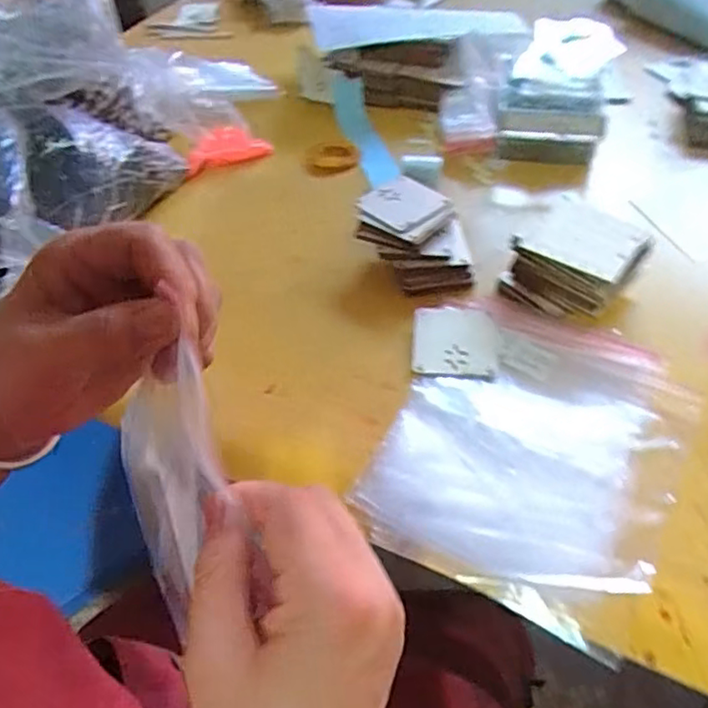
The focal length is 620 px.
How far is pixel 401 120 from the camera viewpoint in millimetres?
853

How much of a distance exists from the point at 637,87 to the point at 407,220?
20.22 inches

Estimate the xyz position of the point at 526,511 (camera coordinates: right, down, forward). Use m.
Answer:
(0.124, 0.113, 0.443)

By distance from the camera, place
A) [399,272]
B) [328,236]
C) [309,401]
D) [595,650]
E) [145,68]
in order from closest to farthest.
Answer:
[595,650], [309,401], [399,272], [328,236], [145,68]

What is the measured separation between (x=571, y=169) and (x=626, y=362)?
29.4 cm

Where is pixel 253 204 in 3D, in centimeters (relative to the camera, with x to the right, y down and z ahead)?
(-11.8, -17.5, 72.4)

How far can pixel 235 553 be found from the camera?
0.767 feet

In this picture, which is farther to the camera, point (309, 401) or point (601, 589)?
point (309, 401)

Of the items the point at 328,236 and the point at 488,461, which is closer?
the point at 488,461

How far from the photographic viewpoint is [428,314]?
1.851 ft

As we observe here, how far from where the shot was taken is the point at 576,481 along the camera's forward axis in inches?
18.02

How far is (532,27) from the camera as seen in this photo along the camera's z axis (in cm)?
79.6

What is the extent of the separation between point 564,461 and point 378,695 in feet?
0.97

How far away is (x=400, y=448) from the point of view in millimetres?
483

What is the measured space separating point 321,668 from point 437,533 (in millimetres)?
251

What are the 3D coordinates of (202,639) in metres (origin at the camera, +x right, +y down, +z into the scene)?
(-0.054, 0.102, 0.219)

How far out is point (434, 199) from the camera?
612 mm

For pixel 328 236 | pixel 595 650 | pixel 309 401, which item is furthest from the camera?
pixel 328 236

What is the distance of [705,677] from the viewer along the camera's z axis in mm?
377

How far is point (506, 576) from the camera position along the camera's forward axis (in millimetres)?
413

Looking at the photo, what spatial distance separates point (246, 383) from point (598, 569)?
1.020 feet

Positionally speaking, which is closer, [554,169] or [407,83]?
[554,169]

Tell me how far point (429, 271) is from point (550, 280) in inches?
4.44
